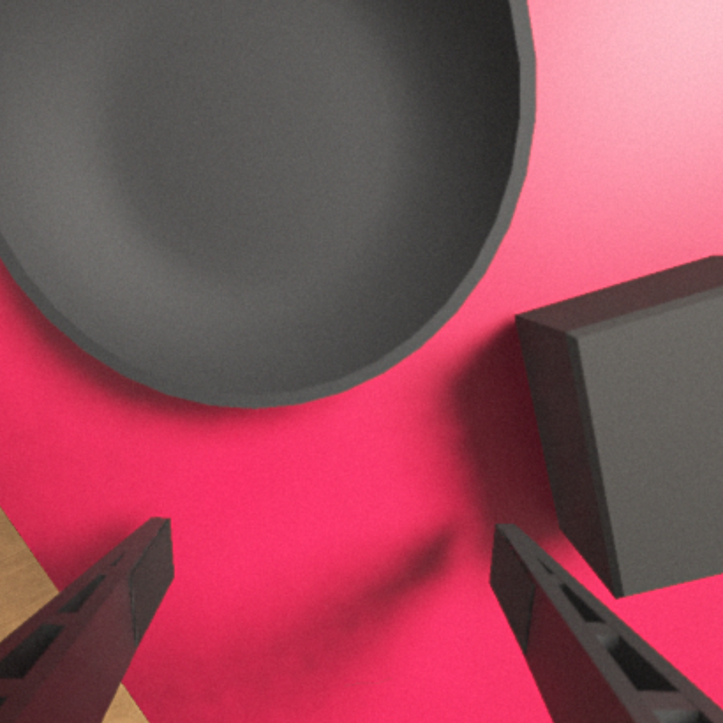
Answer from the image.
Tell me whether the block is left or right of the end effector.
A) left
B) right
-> B
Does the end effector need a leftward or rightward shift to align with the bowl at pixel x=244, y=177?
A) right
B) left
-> B
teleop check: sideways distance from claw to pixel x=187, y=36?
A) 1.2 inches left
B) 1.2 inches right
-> A
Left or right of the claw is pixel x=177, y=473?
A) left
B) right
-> A
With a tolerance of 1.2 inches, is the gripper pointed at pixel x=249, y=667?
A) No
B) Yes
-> A
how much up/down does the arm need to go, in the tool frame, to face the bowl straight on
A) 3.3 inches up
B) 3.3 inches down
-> A
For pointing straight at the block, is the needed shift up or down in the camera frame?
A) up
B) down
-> A
